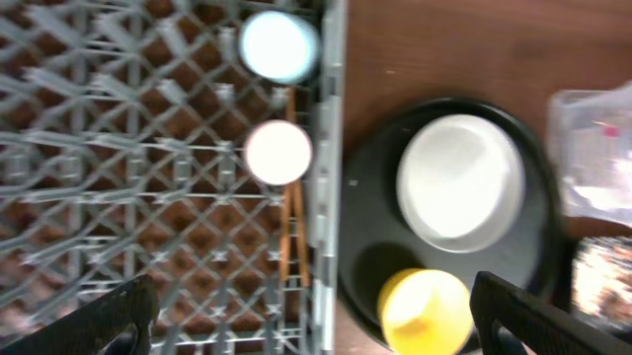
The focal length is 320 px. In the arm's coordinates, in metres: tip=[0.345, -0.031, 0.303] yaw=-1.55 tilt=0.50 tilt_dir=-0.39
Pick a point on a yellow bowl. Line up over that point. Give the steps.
Yellow bowl: at (425, 314)
Where the gripper would land: (263, 206)
Gap right in the image ≈ 0.213 m
Gap up in the image ≈ -0.147 m
Image right, in the arm's axes = (cos(yaw), sin(yaw)) = (cos(-1.55), sin(-1.55)) = (0.021, -1.000)
Image up, in the arm's axes = (-sin(yaw), cos(yaw)) = (1.000, 0.021)
Move = gap right * image right + gap up * image up = 0.213 * (0.021, -1.000) + (-0.147) * (1.000, 0.021) = (-0.143, -0.216) m
Goal = tip + move = (0.345, -0.031) + (-0.143, -0.216) = (0.202, -0.247) m
Distance to move = sqrt((-0.143)^2 + (-0.216)^2) = 0.259 m
Lined up to begin with (within 0.02 m)? 0.259 >= 0.02, so no
